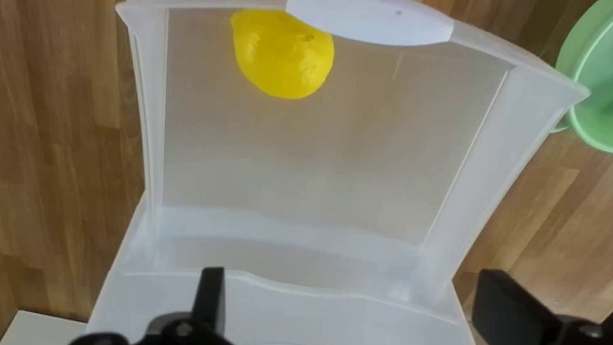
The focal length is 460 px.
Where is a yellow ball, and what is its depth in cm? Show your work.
Position in the image: (284, 49)
Opposite edges: (233, 31), (326, 77)
Size in pixels = √((326 - 233)² + (77 - 31)²) = 104 px
Real size ≈ 5.9 cm
Depth = focal length · real size / size in pixels = 460 · 5.9 / 104 = 26.1 cm
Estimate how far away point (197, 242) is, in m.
0.374
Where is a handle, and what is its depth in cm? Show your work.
Position in the image: (390, 22)
Opposite edges: (305, 22), (454, 22)
Size in pixels = 454 - 305 = 149 px
Real size ≈ 7.4 cm
Depth = focal length · real size / size in pixels = 460 · 7.4 / 149 = 22.8 cm
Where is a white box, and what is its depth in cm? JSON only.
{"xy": [38, 335], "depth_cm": 65.9}
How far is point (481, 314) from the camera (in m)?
0.155
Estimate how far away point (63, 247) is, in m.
0.609
